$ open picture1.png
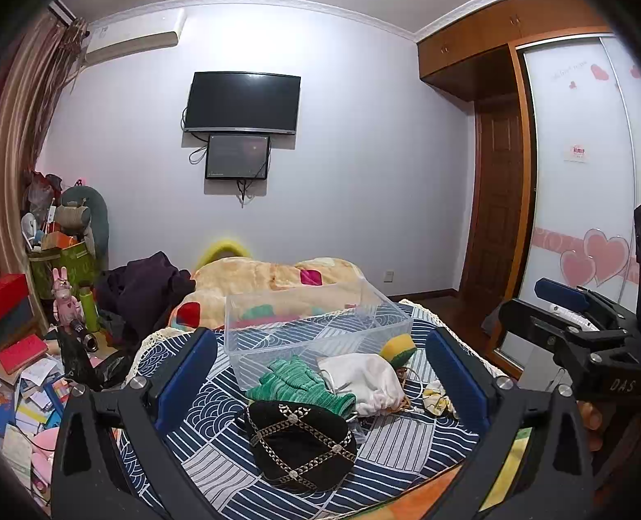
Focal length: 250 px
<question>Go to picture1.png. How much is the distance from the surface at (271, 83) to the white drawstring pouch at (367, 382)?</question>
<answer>roughly 5.7 feet</answer>
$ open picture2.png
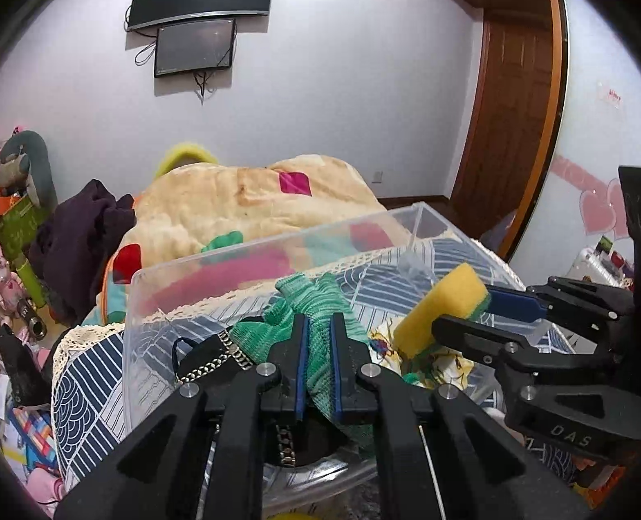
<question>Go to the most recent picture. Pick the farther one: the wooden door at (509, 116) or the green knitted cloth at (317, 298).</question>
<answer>the wooden door</answer>
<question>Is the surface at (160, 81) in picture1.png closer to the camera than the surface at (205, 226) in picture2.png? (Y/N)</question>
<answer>N</answer>
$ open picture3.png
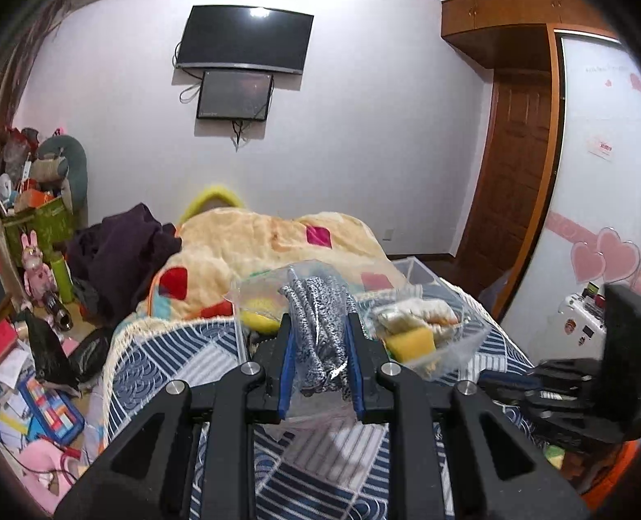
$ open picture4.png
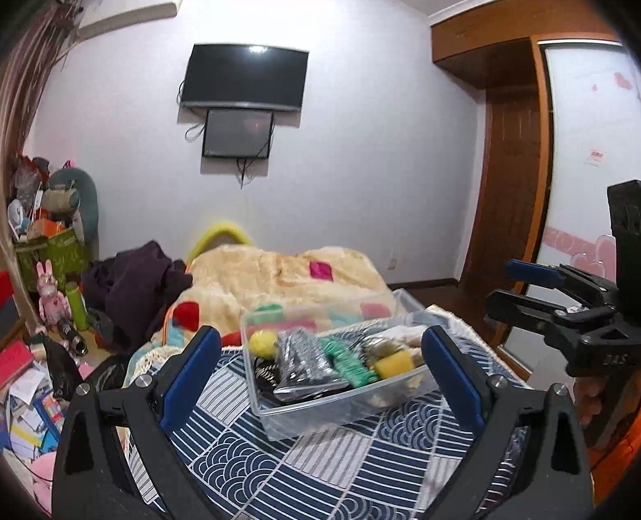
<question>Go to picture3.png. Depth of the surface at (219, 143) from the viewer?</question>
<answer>roughly 4.1 feet</answer>
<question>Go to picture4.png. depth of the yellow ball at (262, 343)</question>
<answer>roughly 1.0 feet</answer>
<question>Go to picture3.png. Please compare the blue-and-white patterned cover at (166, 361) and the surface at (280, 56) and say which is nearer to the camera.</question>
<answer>the blue-and-white patterned cover at (166, 361)</answer>
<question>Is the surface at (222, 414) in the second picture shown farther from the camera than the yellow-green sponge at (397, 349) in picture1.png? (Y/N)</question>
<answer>N</answer>
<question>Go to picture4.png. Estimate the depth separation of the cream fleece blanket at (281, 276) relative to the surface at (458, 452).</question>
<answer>roughly 2.0 feet</answer>
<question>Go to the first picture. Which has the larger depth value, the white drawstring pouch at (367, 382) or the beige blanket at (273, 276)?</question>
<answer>the beige blanket</answer>
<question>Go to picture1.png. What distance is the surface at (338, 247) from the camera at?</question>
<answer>roughly 6.1 feet</answer>
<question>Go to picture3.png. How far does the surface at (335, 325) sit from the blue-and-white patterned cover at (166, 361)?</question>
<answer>roughly 0.8 feet</answer>
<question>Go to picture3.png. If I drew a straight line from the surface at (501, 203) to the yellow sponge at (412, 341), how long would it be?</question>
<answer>roughly 7.1 feet</answer>
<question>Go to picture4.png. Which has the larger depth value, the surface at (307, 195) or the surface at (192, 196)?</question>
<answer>the surface at (307, 195)</answer>
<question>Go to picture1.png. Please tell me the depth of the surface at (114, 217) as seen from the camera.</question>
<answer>roughly 4.2 feet</answer>
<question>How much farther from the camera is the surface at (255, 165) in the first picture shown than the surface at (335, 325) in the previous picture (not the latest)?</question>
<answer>4.4 feet</answer>
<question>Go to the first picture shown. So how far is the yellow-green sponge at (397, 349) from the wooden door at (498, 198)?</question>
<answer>roughly 7.2 feet</answer>
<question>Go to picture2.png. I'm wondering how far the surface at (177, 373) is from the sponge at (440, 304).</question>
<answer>roughly 0.5 feet</answer>
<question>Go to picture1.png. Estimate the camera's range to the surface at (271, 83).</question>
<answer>roughly 4.4 feet</answer>
